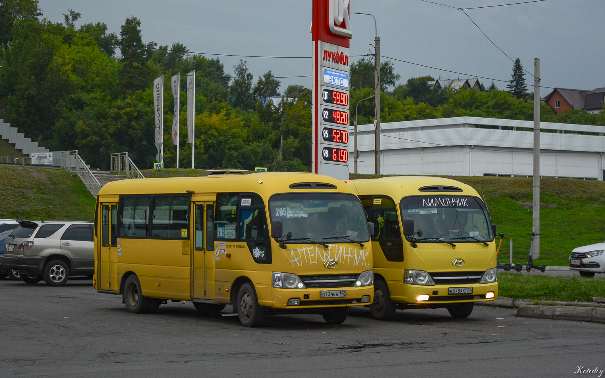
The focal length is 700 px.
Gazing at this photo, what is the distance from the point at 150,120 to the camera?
73250 millimetres

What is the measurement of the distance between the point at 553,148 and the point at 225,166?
33.9 m

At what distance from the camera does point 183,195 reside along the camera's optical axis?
13211 mm

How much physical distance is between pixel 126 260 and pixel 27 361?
6087 millimetres

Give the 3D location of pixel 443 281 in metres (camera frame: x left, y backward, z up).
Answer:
(-2.45, -12.15, -1.61)

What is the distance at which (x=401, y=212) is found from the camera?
12.6 meters

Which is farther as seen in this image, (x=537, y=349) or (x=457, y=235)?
(x=457, y=235)

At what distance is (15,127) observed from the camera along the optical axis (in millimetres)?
69438

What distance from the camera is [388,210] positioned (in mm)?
12977

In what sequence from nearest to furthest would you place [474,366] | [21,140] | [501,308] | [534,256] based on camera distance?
[474,366], [501,308], [534,256], [21,140]

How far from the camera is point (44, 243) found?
65.0 ft

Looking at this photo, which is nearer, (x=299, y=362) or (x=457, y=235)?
(x=299, y=362)

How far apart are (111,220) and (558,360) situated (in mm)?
9831

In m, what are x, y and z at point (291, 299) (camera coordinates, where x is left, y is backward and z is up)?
(0.17, -10.92, -1.73)

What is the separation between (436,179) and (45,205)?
26674mm

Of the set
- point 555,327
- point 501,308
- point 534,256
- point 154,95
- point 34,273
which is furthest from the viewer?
point 154,95

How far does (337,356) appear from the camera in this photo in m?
8.76

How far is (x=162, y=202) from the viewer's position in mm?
13664

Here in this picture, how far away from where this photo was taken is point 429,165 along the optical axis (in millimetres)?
68188

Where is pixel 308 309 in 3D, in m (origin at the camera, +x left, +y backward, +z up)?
(-0.10, -11.36, -1.97)

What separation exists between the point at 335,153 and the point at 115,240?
9.15 m

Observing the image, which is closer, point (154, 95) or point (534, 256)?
point (534, 256)

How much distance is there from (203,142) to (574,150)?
129 ft
